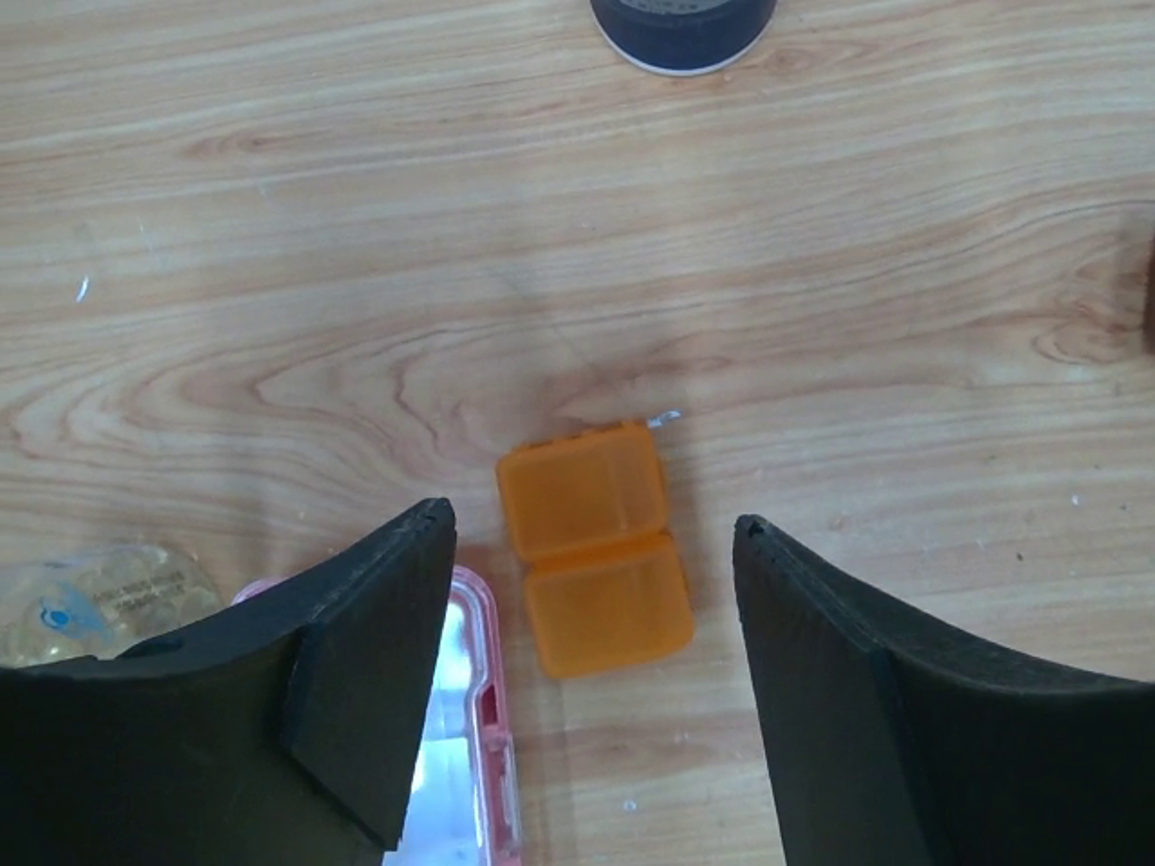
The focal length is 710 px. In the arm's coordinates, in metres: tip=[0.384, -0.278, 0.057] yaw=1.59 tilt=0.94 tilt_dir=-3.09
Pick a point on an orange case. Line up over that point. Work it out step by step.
Orange case: at (583, 497)
Going straight down, the gripper lands at: (589, 523)
Error right in the image ≈ -0.001 m
Error up in the image ≈ 0.007 m
Image right, in the arm's axes = (cos(yaw), sin(yaw)) = (cos(1.59), sin(1.59)) = (-0.019, 1.000)
Image up, in the arm's axes = (-sin(yaw), cos(yaw)) = (-1.000, -0.019)
Move = error right × image right + error up × image up = -0.001 × (-0.019, 1.000) + 0.007 × (-1.000, -0.019) = (-0.007, -0.001) m
Target = tip + move = (0.384, -0.278) + (-0.007, -0.001) = (0.377, -0.279) m
Distance to move = √((-0.007)² + (-0.001)²) = 0.007 m
Already lined up (within 0.02 m)? 0.007 < 0.02, so yes
